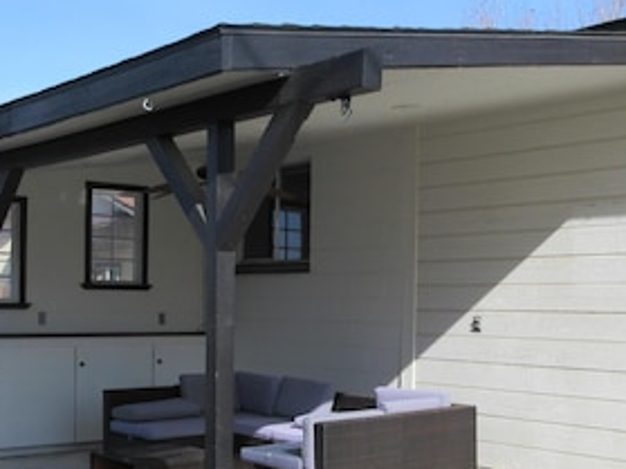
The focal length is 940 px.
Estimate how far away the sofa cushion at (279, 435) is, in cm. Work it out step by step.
Opposite edges: (253, 438), (310, 433)
Real size ≈ 42.9 cm
Size in the image = √((310 - 253)² + (438 - 433)²) = 57 px
Depth = focal length · real size / size in the image = 940 · 42.9 / 57 = 707.5 cm
